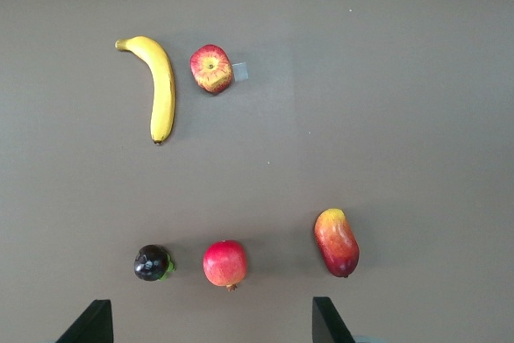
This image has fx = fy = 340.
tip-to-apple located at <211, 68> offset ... 2.9 cm to the left, 20.0 cm up, 39.1 cm forward.
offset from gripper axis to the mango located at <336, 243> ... 17.8 cm to the right, 8.4 cm down.
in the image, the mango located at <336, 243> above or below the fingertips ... Above.
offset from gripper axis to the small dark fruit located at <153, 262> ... 13.2 cm to the left, 12.0 cm down.
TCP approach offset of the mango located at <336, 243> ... 40.0 cm.
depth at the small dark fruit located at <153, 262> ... 58.0 cm.
